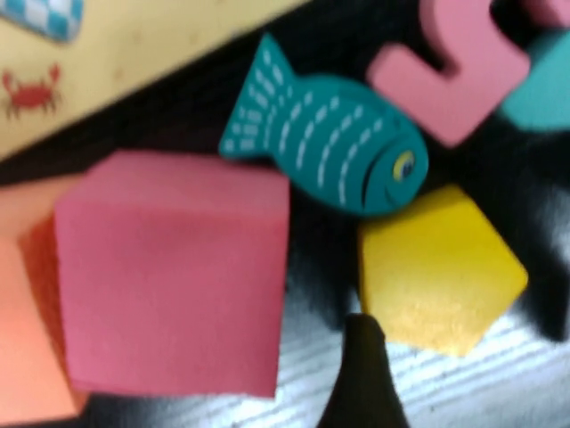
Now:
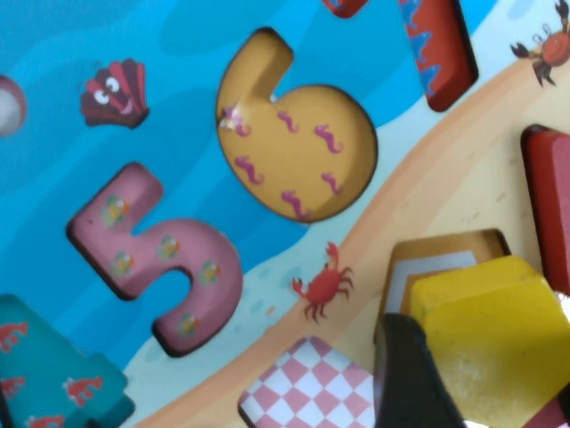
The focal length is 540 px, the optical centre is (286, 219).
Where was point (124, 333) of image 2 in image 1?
out of view
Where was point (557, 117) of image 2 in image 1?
out of view
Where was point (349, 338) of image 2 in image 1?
out of view
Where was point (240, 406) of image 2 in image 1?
out of view
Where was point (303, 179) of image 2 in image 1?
out of view
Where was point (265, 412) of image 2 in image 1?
out of view
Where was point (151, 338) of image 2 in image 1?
out of view
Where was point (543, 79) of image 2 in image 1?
out of view
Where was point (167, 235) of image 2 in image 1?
out of view
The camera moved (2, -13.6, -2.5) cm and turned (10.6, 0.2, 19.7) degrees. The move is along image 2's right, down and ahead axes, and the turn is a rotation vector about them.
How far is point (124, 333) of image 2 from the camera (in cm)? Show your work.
Same point in image 1: out of view, so can't triangulate
Depth: about 11.9 cm
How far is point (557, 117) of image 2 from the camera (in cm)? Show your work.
Same point in image 1: out of view, so can't triangulate
Depth: about 11.5 cm
